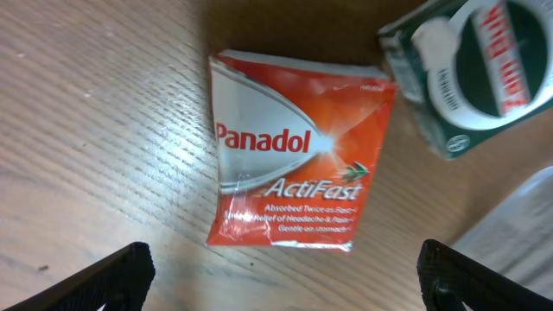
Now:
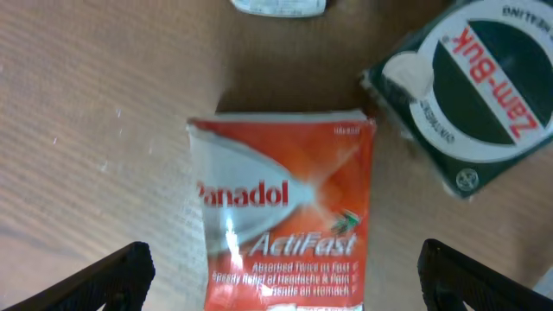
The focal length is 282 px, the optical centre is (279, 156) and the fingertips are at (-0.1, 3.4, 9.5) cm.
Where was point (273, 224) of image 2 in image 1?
[291, 170]
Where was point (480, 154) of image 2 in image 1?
[473, 122]
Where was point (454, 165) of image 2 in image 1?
[451, 130]
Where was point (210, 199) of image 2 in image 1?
[232, 141]
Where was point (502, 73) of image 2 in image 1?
[515, 53]
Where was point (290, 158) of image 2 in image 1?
[315, 109]
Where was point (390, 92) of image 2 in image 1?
[414, 56]
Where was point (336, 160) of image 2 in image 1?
[358, 115]
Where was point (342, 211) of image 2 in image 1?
[354, 163]
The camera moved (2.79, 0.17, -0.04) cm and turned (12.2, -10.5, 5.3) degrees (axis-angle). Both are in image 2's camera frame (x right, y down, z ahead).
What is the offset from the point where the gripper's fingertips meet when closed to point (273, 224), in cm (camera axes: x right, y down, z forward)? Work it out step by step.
Match in image 1: (291, 170)
Lens distortion: small
Without the rotation = (291, 170) rotated by (-12.2, 10.5, -5.3) degrees = (349, 229)
Parallax in x = 349 − 273 = 76 px
Pixels from centre = 349 − 279 = 70 px
Depth = (focal length × move right − pixels from centre × move ahead) ÷ parallax = (282 × 2.79 − 70 × (-0.04)) ÷ 76 = (786.78 − (-2.8)) ÷ 76 = 789.58 ÷ 76 = 10.4 cm
Right of the camera = (x − centre x) × depth ÷ focal length = (273 − 279) × 10.4 ÷ 282 = -0.2 cm
Down from the camera = (y − centre y) × depth ÷ focal length = (224 − 156) × 10.4 ÷ 282 = 2.5 cm
Offset = (right, down, depth) − fingertips = (-0.2, 2.5, 10.4) − (-0.1, 3.4, 9.5) = (-0.1, -0.9, 0.9) cm
Between the fingers? maybe
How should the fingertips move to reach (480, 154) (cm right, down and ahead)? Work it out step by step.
Match in image 1: (473, 122)
Lens distortion: small
Without the rotation = (473, 122) rotated by (-12.2, 10.5, -5.3) degrees = (556, 159)
Parallax in x = 556 − 480 = 76 px
Pixels from centre = 556 − 279 = 277 px
Depth = (focal length × move right − pixels from centre × move ahead) ÷ parallax = (282 × 2.79 − 277 × (-0.04)) ÷ 76 = (786.78 − (-11.08)) ÷ 76 = 797.86 ÷ 76 = 10.5 cm
Right of the camera = (x − centre x) × depth ÷ focal length = (480 − 279) × 10.5 ÷ 282 = 7.5 cm
Down from the camera = (y − centre y) × depth ÷ focal length = (154 − 156) × 10.5 ÷ 282 = -0.1 cm
Offset = (right, down, depth) − fingertips = (7.5, -0.1, 10.5) − (-0.1, 3.4, 9.5) = (7.6, -3.5, 1.0) cm
Between the fingers? no
